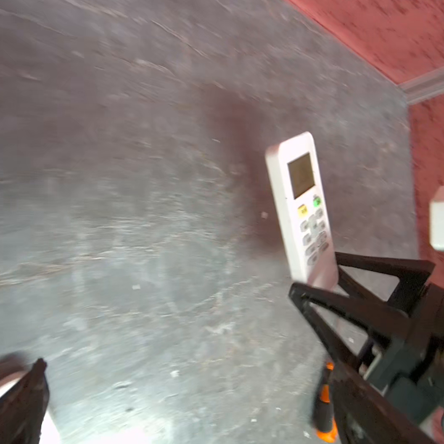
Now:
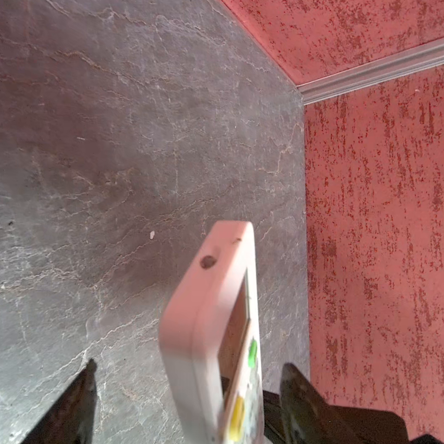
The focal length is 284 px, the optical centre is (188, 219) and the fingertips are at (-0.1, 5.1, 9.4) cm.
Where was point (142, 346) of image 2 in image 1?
[258, 302]
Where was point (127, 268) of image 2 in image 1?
[246, 237]
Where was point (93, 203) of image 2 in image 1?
[223, 186]
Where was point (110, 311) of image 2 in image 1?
[235, 268]
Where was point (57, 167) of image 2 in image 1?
[202, 159]
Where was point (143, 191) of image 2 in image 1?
[256, 180]
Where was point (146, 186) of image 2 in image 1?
[259, 176]
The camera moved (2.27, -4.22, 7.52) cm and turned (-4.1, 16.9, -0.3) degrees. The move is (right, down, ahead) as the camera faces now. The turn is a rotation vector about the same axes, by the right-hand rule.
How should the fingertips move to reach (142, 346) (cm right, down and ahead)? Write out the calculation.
In image 1: (258, 302)
Lens distortion: small
With the camera's turn undone = (258, 302) rotated by (4.1, -16.9, 0.3) degrees = (172, 278)
Parallax in y = 278 - 346 = -68 px
Pixels from centre = 278 - 219 = 59 px
Depth = (focal length * move down - pixels from centre * move ahead) / parallax = (284 * (-4.22) - 59 * 7.52) / (-68) = (-1198.48 - 443.68) / (-68) = -1642.16 / (-68) = 24.1 cm
Right of the camera ≈ -3.9 cm
Down from the camera ≈ 10.1 cm
Offset = (right, down, depth) - fingertips = (-3.9, 10.1, 24.1) - (-0.1, 5.1, 9.4) = (-3.8, 5.0, 14.7) cm
Between the fingers? no
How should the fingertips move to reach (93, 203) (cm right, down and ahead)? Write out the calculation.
In image 1: (223, 186)
Lens distortion: small
With the camera's turn undone = (223, 186) rotated by (4.1, -16.9, 0.3) degrees = (139, 165)
Parallax in x = 139 - 93 = 46 px
Pixels from centre = 139 - 188 = -49 px
Depth = (focal length * move right - pixels from centre * move ahead) / parallax = (284 * 2.27 - (-49) * 7.52) / 46 = (644.68 - (-368.48)) / 46 = 1013.16 / 46 = 22.0 cm
Right of the camera = (x - centre x) * depth / focal length = (93 - 188) * 22.0 / 284 = -7.4 cm
Down from the camera = (y - centre y) * depth / focal length = (203 - 219) * 22.0 / 284 = -1.2 cm
Offset = (right, down, depth) - fingertips = (-7.4, -1.2, 22.0) - (-0.1, 5.1, 9.4) = (-7.3, -6.3, 12.6) cm
Between the fingers? no
